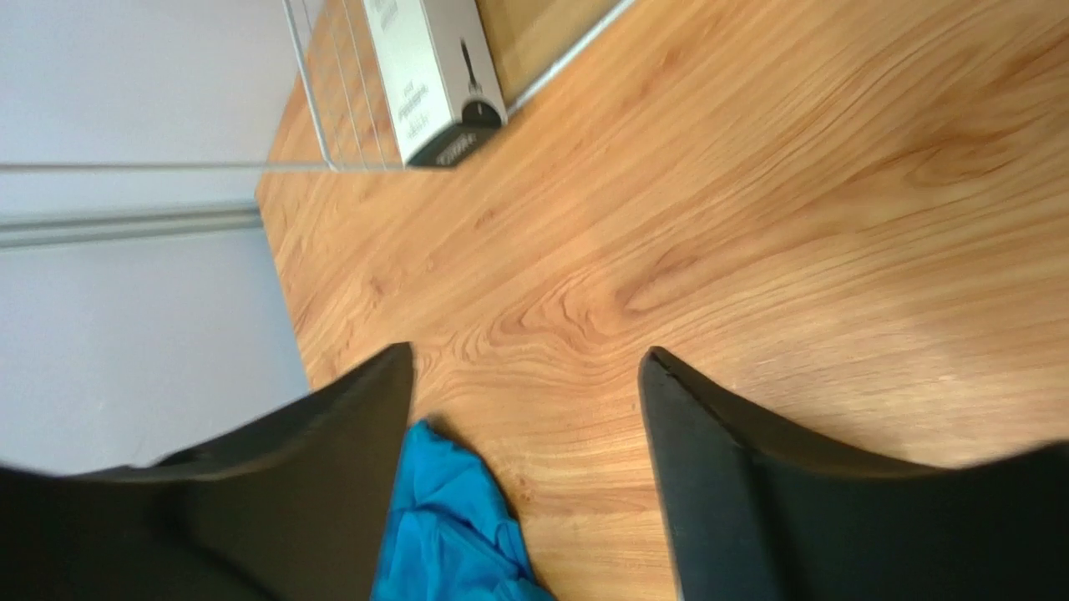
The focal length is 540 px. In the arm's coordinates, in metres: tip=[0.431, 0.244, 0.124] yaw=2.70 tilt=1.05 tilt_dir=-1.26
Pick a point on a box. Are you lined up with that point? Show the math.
Box: pixel (432, 51)
Going straight down, the gripper lands at: (730, 306)
Gap right in the image: about -0.132 m
Gap up in the image: about 0.113 m
Image right, in the arm's axes = (cos(yaw), sin(yaw)) = (cos(2.70), sin(2.70)) = (-0.904, 0.427)
Image up, in the arm's axes = (-sin(yaw), cos(yaw)) = (-0.427, -0.904)
Move = gap right * image right + gap up * image up = -0.132 * (-0.904, 0.427) + 0.113 * (-0.427, -0.904) = (0.071, -0.159) m
Target = tip + move = (0.431, 0.244) + (0.071, -0.159) = (0.502, 0.085) m
Length of the move = sqrt(0.071^2 + (-0.159)^2) = 0.174 m
Lined up (within 0.02 m)? 0.174 >= 0.02, so no
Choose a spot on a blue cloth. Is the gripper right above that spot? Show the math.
Blue cloth: pixel (454, 552)
Going straight down, the gripper lands at: (730, 306)
Gap right in the image: about -0.198 m
Gap up in the image: about -0.215 m
Image right, in the arm's axes = (cos(yaw), sin(yaw)) = (cos(2.70), sin(2.70)) = (-0.904, 0.427)
Image up, in the arm's axes = (-sin(yaw), cos(yaw)) = (-0.427, -0.904)
Move = gap right * image right + gap up * image up = -0.198 * (-0.904, 0.427) + (-0.215) * (-0.427, -0.904) = (0.271, 0.110) m
Target = tip + move = (0.431, 0.244) + (0.271, 0.110) = (0.702, 0.354) m
Length of the move = sqrt(0.271^2 + 0.110^2) = 0.292 m
Lined up (within 0.02 m)? 0.292 >= 0.02, so no
